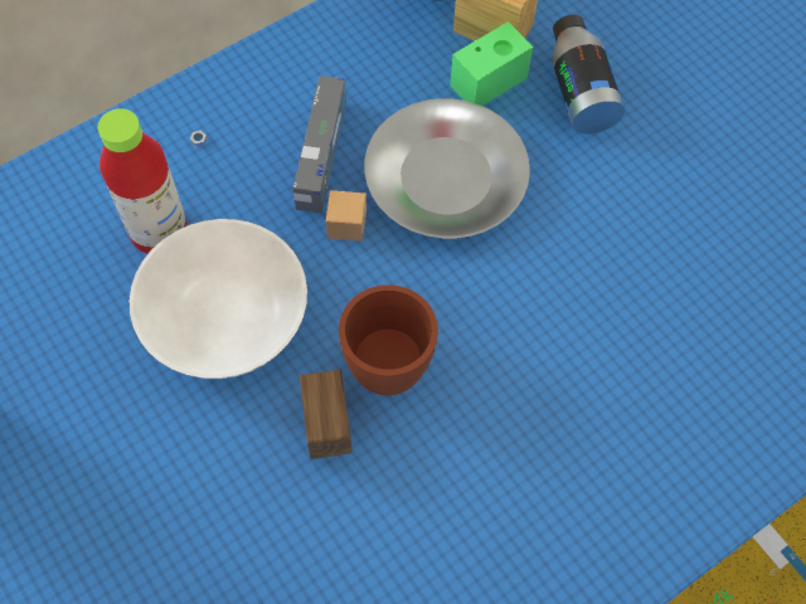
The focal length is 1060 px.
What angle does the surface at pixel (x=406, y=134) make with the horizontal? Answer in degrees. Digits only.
26
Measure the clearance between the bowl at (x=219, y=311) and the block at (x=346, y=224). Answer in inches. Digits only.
1.6
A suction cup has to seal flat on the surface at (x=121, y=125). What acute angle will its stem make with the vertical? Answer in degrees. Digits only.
0
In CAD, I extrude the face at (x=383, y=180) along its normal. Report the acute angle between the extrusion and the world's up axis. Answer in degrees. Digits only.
25
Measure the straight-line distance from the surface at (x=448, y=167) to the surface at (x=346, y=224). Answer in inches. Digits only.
4.6
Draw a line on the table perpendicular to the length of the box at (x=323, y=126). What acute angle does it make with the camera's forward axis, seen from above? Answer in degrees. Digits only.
81
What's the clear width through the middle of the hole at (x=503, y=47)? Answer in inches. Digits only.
0.7
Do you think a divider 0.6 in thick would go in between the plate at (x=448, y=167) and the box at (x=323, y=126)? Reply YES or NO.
YES.
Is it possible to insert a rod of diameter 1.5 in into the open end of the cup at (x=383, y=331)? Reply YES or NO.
YES.
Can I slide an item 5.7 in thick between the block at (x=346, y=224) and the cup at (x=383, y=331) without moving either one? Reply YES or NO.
NO.
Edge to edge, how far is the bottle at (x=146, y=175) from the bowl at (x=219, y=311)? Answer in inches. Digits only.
0.3
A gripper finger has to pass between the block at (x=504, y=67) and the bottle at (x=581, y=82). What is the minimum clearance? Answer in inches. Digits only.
0.8
